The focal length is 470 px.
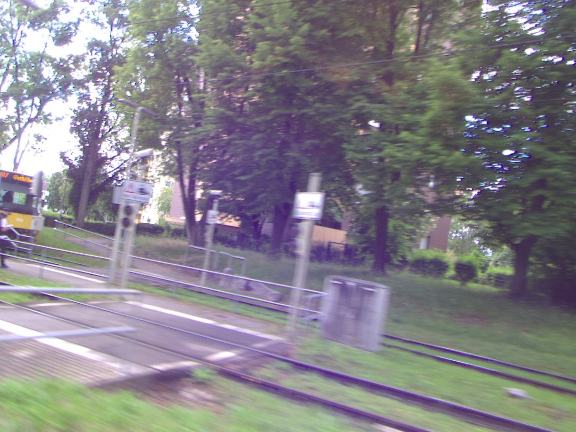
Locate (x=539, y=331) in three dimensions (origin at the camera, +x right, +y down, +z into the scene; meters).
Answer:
(7.10, 3.18, 14.17)

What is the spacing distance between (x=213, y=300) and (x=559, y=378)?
891cm

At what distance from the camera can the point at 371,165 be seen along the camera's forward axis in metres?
17.4

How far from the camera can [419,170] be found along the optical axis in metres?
15.3

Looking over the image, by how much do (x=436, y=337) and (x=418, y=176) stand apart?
4713 mm

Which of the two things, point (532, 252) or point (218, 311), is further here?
point (532, 252)

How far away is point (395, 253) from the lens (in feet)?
72.4

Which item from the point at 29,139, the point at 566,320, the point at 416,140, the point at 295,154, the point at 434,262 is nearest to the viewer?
the point at 416,140

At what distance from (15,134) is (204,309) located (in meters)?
32.6

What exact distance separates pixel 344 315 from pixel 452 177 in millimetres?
7557

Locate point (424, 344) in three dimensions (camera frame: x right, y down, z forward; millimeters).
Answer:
(3351, 3060, 11992)

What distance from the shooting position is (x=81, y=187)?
37457 mm

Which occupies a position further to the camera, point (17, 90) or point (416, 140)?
point (17, 90)

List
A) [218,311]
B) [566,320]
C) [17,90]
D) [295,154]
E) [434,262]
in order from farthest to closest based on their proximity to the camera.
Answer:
[17,90] > [434,262] > [295,154] > [566,320] > [218,311]

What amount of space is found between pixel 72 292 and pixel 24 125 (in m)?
32.0

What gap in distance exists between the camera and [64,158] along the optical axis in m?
37.4

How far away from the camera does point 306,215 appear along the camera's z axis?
9.21 metres

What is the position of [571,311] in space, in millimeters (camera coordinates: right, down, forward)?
(10224, 3360, 18242)

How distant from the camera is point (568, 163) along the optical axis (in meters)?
14.3

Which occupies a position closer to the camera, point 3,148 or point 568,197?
point 568,197

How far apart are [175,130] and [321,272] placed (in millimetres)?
8908

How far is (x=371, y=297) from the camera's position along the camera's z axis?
928cm

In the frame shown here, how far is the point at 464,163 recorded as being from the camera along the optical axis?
14.0 meters
